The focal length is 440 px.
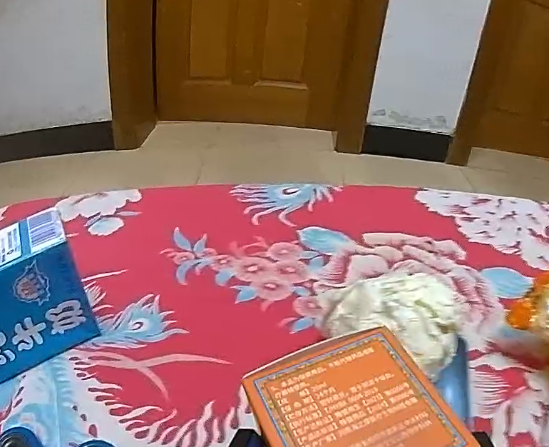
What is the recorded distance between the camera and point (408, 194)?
0.351m

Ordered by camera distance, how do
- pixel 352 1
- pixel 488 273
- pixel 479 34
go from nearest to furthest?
pixel 488 273, pixel 479 34, pixel 352 1

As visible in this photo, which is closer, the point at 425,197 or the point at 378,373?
the point at 378,373

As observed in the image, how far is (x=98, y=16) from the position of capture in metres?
1.414

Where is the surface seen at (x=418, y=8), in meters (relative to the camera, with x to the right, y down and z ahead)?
(0.452, -0.788, 1.368)

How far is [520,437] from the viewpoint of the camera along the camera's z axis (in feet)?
0.546

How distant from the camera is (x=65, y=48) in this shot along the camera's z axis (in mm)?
1479

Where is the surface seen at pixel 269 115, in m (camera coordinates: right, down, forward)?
(-0.033, -0.468, 1.866)

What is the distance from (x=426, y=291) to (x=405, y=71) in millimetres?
1522

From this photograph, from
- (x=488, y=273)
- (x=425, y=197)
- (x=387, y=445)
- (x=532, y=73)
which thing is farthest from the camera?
(x=532, y=73)

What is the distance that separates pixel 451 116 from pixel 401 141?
0.748 ft

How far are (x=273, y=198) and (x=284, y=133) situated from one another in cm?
153.8

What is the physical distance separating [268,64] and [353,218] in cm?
158.3

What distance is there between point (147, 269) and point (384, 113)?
151.0 cm

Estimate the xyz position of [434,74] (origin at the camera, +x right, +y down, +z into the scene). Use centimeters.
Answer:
(56.0, -58.3, 150.9)

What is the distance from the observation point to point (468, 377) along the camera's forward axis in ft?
0.590

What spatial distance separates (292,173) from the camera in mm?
1554

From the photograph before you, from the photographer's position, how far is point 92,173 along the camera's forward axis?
1575mm

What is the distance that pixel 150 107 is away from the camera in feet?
6.091

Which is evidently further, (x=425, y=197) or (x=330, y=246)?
(x=425, y=197)

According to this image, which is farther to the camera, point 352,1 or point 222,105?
point 222,105

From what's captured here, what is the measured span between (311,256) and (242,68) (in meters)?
1.653

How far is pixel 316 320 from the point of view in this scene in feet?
0.766
